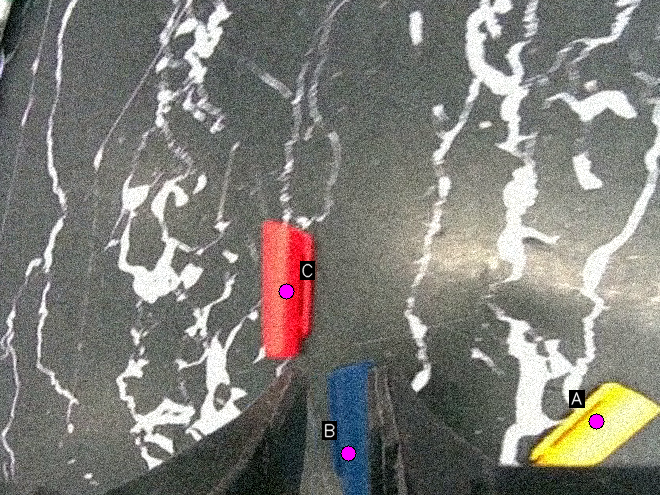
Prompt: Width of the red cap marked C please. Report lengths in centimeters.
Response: 1.6 centimetres

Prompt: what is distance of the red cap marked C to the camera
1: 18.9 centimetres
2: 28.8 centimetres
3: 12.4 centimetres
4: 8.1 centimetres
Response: 1

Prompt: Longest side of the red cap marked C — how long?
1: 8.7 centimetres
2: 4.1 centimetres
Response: 2

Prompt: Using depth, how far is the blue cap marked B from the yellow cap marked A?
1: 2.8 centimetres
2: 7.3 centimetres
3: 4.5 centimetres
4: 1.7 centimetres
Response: 2

